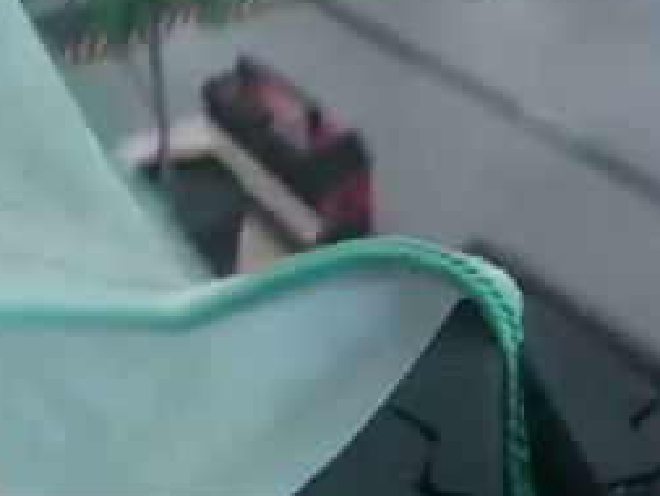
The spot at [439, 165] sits 7.8 feet from the camera.
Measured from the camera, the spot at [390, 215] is 7.3 feet away.
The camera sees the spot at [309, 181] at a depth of 5.6 feet.
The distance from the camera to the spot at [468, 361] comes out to 0.3 feet.
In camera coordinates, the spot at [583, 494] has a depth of 0.2 feet.
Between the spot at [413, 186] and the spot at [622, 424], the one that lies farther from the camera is the spot at [413, 186].
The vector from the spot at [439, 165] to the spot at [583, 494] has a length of 7.7 feet.
